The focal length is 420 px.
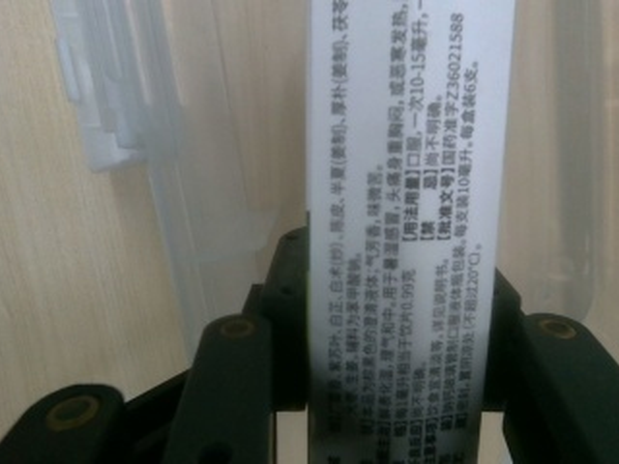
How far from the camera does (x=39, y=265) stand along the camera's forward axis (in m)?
0.214

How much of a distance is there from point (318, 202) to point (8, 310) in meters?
0.220

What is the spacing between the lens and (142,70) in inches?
7.74

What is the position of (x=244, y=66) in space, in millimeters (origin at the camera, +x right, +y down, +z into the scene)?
(-30, -77, 197)

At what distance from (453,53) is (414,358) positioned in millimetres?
48

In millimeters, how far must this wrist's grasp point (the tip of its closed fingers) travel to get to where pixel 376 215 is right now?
48

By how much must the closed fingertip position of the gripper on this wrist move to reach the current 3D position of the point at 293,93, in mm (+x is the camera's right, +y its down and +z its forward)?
(-22, -72, 89)

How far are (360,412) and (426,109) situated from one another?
0.051 m

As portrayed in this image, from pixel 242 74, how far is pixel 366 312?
0.162 m

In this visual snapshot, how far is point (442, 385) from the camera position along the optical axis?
0.230 ft

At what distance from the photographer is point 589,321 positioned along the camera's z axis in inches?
9.00

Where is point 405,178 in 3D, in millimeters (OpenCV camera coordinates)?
(15, -8, 63)

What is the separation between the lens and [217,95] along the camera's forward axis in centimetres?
20.0

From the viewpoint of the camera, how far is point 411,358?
6.9cm

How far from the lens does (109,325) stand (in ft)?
0.729

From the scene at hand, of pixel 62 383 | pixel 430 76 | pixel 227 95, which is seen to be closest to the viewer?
pixel 430 76

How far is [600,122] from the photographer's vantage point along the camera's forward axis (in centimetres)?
20.6

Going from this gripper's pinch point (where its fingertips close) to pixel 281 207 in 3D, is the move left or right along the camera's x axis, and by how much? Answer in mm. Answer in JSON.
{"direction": "left", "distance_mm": 29}

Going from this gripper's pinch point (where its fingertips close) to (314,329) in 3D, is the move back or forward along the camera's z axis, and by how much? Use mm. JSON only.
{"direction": "back", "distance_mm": 42}

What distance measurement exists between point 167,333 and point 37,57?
14.4cm

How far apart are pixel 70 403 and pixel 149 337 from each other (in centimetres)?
17.2

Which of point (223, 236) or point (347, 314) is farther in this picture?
point (223, 236)

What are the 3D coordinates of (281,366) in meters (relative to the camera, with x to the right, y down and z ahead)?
(-0.005, 0.025, 0.079)

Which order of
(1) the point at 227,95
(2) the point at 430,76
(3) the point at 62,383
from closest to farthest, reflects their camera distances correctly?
(2) the point at 430,76 < (1) the point at 227,95 < (3) the point at 62,383

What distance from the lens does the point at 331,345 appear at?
0.069 meters

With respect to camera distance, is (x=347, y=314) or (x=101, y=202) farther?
(x=101, y=202)

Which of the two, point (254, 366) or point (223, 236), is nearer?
point (254, 366)
